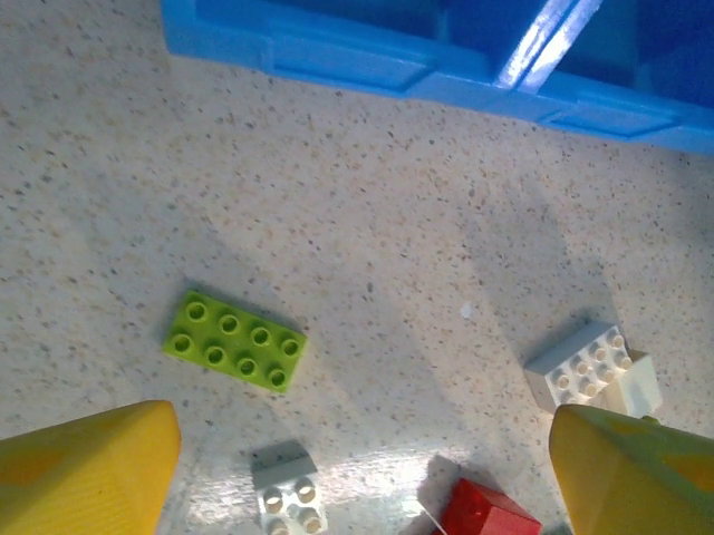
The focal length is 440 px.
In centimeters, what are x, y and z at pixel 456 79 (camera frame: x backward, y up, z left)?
(-19.5, 8.4, -4.5)

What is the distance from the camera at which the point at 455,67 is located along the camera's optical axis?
192 millimetres

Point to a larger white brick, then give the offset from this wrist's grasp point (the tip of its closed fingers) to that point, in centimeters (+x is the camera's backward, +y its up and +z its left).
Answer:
(586,368), offset (-17.0, -2.8, -13.9)

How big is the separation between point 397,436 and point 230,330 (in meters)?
0.115

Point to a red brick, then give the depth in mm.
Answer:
(482, 511), 237 mm

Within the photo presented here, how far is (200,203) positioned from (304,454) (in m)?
0.142

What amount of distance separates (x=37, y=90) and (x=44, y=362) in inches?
4.77

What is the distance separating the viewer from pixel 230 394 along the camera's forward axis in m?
0.219

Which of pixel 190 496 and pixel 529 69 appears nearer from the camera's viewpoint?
pixel 529 69

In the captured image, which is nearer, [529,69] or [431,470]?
[529,69]

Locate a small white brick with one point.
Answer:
(288, 490)

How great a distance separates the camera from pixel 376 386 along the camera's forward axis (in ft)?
0.801

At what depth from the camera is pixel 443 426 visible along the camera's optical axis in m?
0.258

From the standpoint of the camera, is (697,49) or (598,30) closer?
(697,49)

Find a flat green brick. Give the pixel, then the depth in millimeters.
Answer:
(234, 341), 209 millimeters

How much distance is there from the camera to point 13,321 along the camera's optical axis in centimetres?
18.9

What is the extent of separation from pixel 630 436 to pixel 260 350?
0.554 feet

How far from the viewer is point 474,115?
0.854ft

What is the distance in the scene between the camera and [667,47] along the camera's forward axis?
0.277m

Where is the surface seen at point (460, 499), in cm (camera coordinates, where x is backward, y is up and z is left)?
(-25.4, -13.7, -6.1)

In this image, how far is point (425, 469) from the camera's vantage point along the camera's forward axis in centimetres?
25.5
